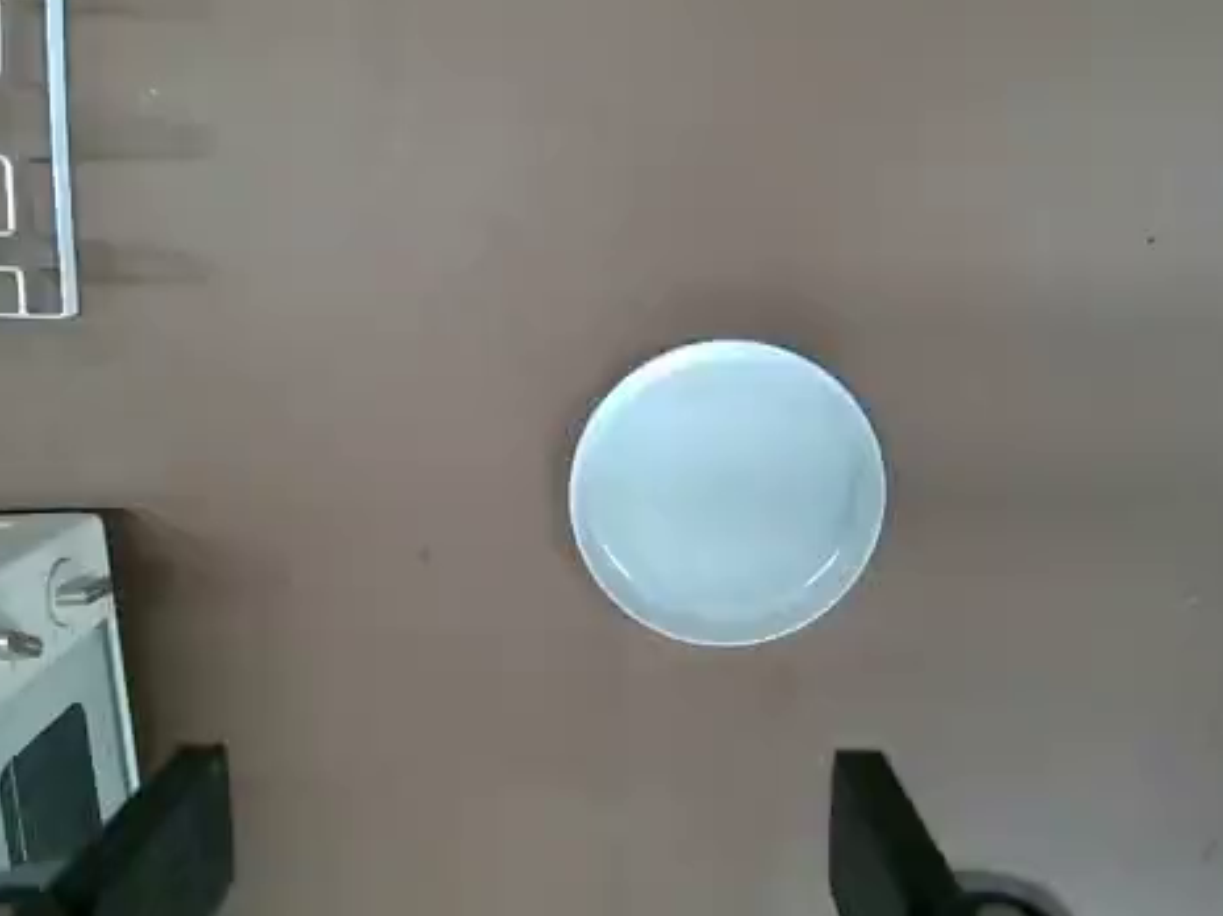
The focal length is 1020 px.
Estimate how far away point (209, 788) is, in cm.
13.2
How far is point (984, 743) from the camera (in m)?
0.647
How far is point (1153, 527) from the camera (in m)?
0.617
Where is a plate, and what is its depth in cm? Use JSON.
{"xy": [729, 464], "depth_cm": 61.1}
